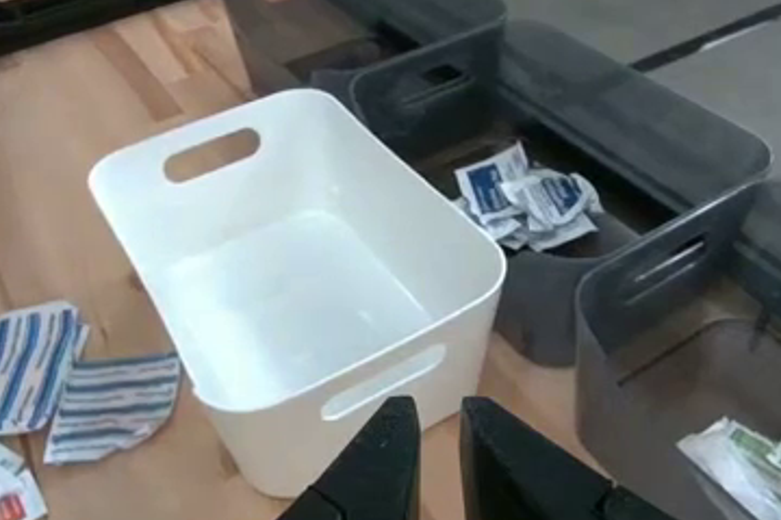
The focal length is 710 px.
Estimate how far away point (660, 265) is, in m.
0.310
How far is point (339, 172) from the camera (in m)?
0.417
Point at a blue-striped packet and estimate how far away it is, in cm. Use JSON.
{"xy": [122, 391], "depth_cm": 35.7}
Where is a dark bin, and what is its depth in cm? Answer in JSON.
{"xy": [343, 7], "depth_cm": 60.0}
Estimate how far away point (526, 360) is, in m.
0.356
